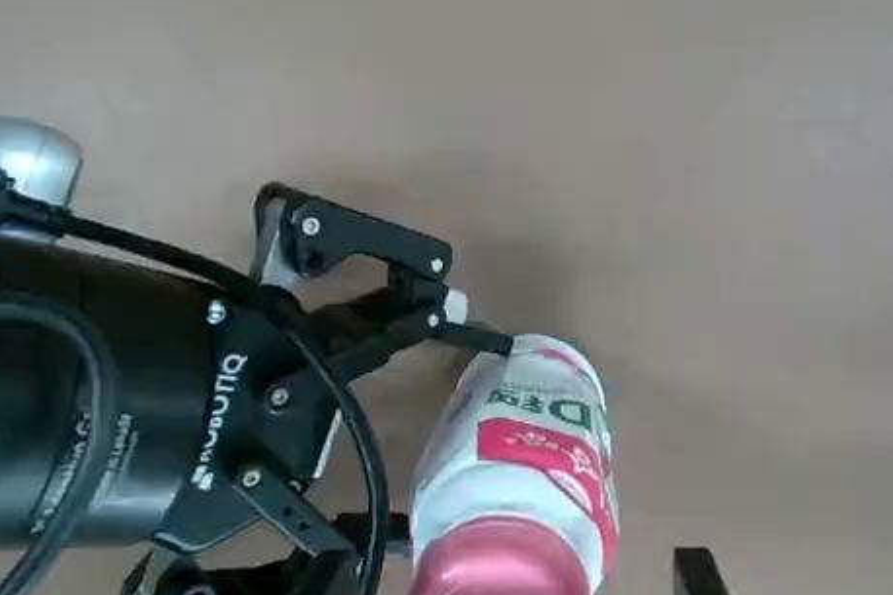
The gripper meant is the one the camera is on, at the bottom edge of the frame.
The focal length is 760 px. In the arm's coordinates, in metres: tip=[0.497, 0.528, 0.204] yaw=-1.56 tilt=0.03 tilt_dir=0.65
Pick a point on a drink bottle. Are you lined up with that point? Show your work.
Drink bottle: pixel (523, 445)
Going straight down, the gripper lands at: (520, 570)
Error right in the image ~ -0.002 m
Error up in the image ~ 0.016 m
Image right, in the arm's axes = (cos(yaw), sin(yaw)) = (cos(-1.56), sin(-1.56)) = (0.011, -1.000)
Image up, in the arm's axes = (-sin(yaw), cos(yaw)) = (1.000, 0.011)
Move = error right * image right + error up * image up = -0.002 * (0.011, -1.000) + 0.016 * (1.000, 0.011) = (0.016, 0.002) m
New position = tip + move = (0.497, 0.528) + (0.016, 0.002) = (0.513, 0.530) m
Length of the move = sqrt(0.016**2 + 0.002**2) = 0.016 m
Lined up (within 0.02 m)? 0.016 < 0.02, so yes
